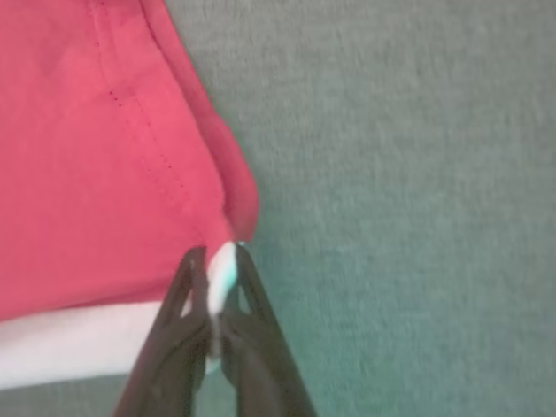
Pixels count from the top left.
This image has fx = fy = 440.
- I'd like the distance from the camera to point (448, 238). Give it in cm. Just the number.
= 14.5
- What's the distance from my viewpoint to point (143, 164) in cm? Just the number.
= 14.1
- Camera-to-point (466, 131) range in cm? Just the number.
= 14.8
- Point (148, 286) from point (35, 171), distance in cm? Just the number.
= 5.7
- Point (501, 34) — depth in cm? Just the number.
= 15.2
